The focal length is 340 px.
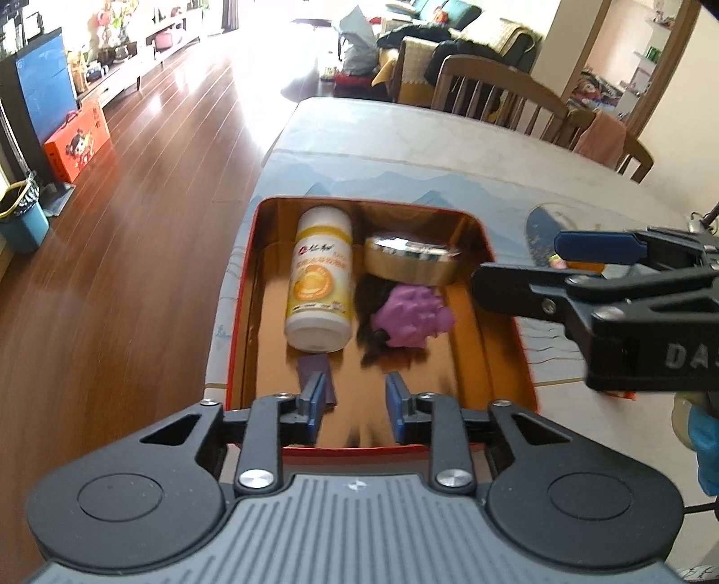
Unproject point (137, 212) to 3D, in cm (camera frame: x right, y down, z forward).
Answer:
(-98.5, -39.5, 125.4)

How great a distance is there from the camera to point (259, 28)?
3.179m

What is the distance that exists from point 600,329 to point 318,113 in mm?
490

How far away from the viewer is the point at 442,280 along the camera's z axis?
0.783 feet

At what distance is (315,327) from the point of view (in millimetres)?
205

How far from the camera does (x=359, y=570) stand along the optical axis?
0.035m

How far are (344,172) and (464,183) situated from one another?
0.155 m

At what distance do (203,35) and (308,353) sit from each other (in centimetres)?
439.4

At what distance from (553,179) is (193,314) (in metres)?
1.087

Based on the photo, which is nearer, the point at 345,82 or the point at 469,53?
the point at 469,53

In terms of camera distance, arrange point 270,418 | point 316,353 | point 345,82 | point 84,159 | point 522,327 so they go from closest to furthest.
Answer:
1. point 270,418
2. point 316,353
3. point 522,327
4. point 84,159
5. point 345,82

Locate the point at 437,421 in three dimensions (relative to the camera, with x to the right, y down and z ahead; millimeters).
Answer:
(23, 33, 87)

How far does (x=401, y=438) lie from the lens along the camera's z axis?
0.103m

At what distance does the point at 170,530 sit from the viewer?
0.125 feet

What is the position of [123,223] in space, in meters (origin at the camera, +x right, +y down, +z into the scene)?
(-1.033, -0.341, 1.209)

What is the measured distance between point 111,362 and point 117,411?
0.576ft

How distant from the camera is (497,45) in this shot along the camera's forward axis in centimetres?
147.0

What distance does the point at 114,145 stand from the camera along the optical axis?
1514 mm

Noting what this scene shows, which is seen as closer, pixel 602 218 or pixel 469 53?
pixel 602 218

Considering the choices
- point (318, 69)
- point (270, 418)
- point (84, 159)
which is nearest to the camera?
point (270, 418)

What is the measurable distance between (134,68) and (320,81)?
5.040 feet

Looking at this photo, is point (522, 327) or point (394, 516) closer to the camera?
point (394, 516)

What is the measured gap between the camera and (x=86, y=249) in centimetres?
110.2
